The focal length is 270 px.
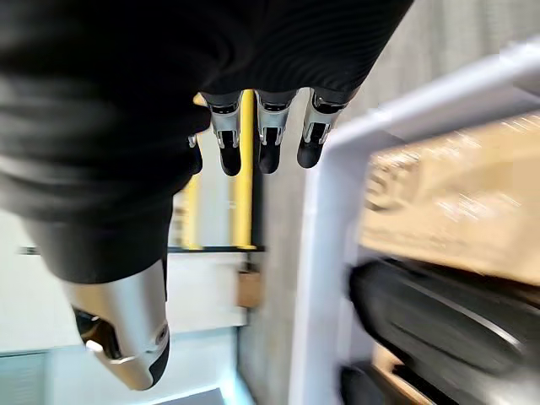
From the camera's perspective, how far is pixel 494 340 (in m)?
0.15

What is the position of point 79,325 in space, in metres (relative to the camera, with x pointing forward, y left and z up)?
(0.068, 0.045, -0.028)

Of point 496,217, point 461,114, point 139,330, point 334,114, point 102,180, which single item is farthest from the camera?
point 461,114

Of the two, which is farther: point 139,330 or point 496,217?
point 496,217

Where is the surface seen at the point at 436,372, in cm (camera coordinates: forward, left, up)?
(18.8, -12.6, -11.1)

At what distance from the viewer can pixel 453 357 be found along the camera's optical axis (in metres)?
0.17

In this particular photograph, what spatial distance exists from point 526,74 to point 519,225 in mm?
101

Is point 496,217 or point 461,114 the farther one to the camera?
point 461,114

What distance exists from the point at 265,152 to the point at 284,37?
4.53 inches

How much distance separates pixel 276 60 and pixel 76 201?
5.7 cm

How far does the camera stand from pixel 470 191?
0.17m

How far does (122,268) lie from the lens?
0.06 metres

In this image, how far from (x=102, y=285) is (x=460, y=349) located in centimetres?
20.8

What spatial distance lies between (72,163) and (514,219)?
0.696 ft

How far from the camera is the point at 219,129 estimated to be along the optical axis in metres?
0.15

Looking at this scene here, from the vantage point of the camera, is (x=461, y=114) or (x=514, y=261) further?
(x=461, y=114)

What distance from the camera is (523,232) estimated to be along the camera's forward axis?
15.1 centimetres

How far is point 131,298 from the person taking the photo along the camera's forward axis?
0.07 m

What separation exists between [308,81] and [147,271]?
70mm

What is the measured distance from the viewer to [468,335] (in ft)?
0.54

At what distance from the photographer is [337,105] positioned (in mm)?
119

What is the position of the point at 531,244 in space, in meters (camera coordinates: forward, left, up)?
(0.147, -0.153, -0.016)

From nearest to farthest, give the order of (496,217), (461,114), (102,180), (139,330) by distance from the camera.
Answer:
(102,180) → (139,330) → (496,217) → (461,114)
